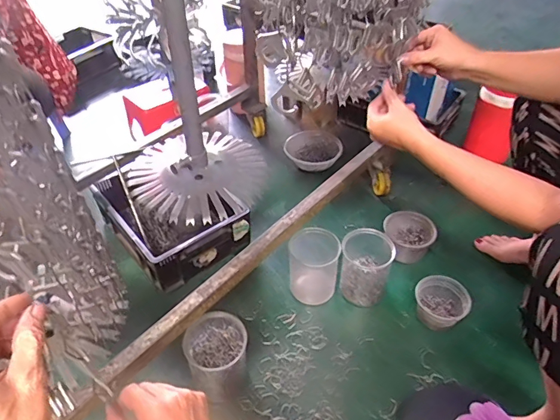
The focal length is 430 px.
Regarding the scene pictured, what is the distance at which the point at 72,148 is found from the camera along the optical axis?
1.483 m

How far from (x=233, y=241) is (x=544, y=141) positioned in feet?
2.110

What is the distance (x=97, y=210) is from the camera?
42.44 inches

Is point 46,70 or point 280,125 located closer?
point 46,70

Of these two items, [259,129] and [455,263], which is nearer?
[455,263]

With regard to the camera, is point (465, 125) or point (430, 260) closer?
point (430, 260)

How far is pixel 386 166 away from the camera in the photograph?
1.137 m

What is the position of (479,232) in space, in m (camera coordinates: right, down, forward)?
(0.528, 0.060, 1.144)

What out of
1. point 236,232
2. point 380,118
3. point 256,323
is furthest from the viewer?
point 236,232

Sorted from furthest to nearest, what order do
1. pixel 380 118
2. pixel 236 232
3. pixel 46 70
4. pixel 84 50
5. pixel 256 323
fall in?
pixel 84 50
pixel 46 70
pixel 236 232
pixel 256 323
pixel 380 118

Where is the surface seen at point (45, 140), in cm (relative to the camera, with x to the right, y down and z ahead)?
(-20.4, -6.0, 37.3)

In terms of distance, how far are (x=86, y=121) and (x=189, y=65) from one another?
43.44 inches

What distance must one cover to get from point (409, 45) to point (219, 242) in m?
0.562

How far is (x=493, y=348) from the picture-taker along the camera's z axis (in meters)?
0.829

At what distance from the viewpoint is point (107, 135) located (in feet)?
4.800

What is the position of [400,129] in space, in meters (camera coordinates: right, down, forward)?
(0.188, -0.125, 0.669)

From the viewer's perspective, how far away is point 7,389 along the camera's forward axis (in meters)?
0.252

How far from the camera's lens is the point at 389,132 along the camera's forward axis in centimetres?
68.6

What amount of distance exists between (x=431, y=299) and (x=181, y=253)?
0.524m

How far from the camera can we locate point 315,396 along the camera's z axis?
0.778 m

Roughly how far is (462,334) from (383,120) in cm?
46.4

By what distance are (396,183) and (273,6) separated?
66.8 cm

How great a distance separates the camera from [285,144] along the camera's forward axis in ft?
4.488
